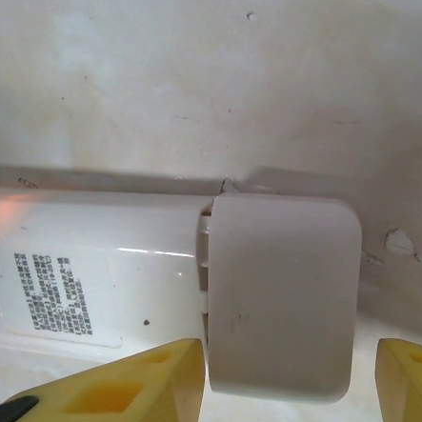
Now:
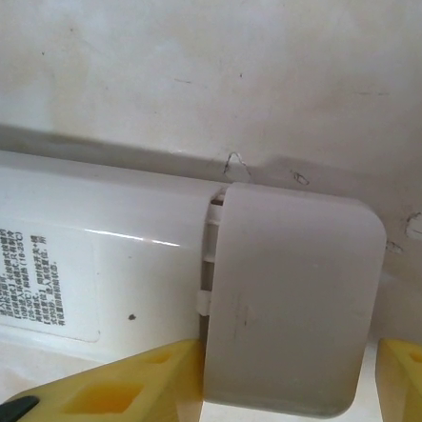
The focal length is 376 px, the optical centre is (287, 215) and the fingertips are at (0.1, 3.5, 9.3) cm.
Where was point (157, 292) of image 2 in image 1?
[165, 298]
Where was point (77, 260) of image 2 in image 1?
[96, 276]
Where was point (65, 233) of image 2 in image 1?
[84, 253]
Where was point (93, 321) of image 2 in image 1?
[115, 329]
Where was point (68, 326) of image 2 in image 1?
[95, 335]
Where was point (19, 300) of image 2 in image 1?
[54, 315]
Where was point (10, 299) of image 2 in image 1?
[47, 315]
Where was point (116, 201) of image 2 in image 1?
[124, 222]
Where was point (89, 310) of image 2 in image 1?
[110, 319]
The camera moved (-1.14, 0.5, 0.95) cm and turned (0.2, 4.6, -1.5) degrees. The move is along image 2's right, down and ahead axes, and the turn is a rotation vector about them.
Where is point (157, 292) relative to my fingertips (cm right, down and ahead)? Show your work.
Same point in image 1: (165, 298)
Lens distortion: small
With the camera's turn undone = (165, 298) rotated by (-0.2, -4.6, 1.5) degrees = (128, 298)
Parallax in x = 128 − 157 = -29 px
Pixels from centre = 128 − 287 = -159 px
Depth = (focal length × move right − pixels from centre × move ahead) ÷ parallax = (376 × (-1.14) − (-159) × 0.95) ÷ (-29) = (-428.64 − (-151.05)) ÷ (-29) = -277.59 ÷ (-29) = 9.6 cm
Right of the camera = (x − centre x) × depth ÷ focal length = (157 − 287) × 9.6 ÷ 376 = -3.3 cm
Down from the camera = (y − centre y) × depth ÷ focal length = (292 − 215) × 9.6 ÷ 376 = 2.0 cm
Offset = (right, down, depth) − fingertips = (-3.3, 2.0, 9.6) − (0.1, 3.5, 9.3) = (-3.4, -1.5, 0.3) cm
Would the fingertips close on that exact spot? maybe
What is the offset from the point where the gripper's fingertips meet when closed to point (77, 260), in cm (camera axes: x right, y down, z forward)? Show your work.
Same point in image 1: (96, 276)
Lens distortion: small
With the camera's turn undone = (96, 276) rotated by (-0.2, -4.6, 1.5) degrees = (55, 275)
Parallax in x = 55 − 77 = -22 px
Pixels from centre = 55 − 287 = -232 px
Depth = (focal length × move right − pixels from centre × move ahead) ÷ parallax = (376 × (-1.14) − (-232) × 0.95) ÷ (-22) = (-428.64 − (-220.4)) ÷ (-22) = -208.24 ÷ (-22) = 9.5 cm
Right of the camera = (x − centre x) × depth ÷ focal length = (77 − 287) × 9.5 ÷ 376 = -5.3 cm
Down from the camera = (y − centre y) × depth ÷ focal length = (260 − 215) × 9.5 ÷ 376 = 1.1 cm
Offset = (right, down, depth) − fingertips = (-5.3, 1.1, 9.5) − (0.1, 3.5, 9.3) = (-5.4, -2.4, 0.2) cm
Would the fingertips close on that exact spot? no
